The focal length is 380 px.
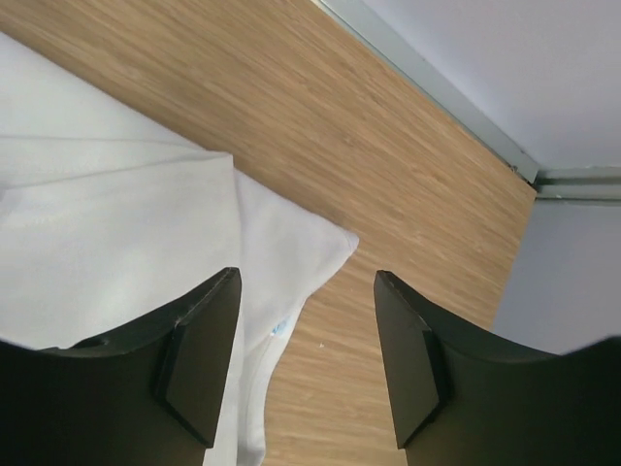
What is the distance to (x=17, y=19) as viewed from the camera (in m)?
0.179

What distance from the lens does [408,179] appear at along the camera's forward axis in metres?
0.304

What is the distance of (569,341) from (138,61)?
0.411 meters

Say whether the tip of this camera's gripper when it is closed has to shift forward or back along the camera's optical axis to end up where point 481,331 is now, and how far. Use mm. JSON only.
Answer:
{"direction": "back", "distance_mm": 61}

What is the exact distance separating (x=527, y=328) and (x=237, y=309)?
346 mm

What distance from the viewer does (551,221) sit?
1.333 feet

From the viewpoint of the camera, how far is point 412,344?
96 millimetres

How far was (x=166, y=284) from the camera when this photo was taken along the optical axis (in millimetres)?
223

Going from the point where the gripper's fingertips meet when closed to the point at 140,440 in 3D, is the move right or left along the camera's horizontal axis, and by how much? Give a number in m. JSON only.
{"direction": "left", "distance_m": 0.029}

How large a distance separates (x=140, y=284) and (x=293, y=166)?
4.72 inches

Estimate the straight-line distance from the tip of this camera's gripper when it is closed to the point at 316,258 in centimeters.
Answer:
11.9

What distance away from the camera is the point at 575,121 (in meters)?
0.314

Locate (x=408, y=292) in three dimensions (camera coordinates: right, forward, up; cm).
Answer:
(3.0, 11.8, -1.9)

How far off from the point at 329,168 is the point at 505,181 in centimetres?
19.7

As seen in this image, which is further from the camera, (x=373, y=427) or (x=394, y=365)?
(x=373, y=427)

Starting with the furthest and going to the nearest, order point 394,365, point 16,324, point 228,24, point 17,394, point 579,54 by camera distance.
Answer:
1. point 579,54
2. point 228,24
3. point 16,324
4. point 394,365
5. point 17,394

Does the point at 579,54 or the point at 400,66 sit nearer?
the point at 579,54

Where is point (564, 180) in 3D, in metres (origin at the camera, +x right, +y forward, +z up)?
(0.267, 0.398, 0.056)

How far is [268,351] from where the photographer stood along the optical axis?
0.852 feet

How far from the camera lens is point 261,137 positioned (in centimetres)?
24.2

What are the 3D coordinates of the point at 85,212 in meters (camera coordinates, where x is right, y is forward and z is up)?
(-0.120, 0.200, 0.011)

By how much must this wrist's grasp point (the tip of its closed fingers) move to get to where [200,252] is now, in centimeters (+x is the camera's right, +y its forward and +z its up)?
(-6.5, 8.1, 0.6)

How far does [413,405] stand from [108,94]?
0.677 ft

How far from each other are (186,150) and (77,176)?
0.058 m

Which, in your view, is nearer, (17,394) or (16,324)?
(17,394)

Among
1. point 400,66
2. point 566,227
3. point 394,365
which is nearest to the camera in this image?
point 394,365

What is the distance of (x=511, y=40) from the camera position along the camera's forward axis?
0.841 ft
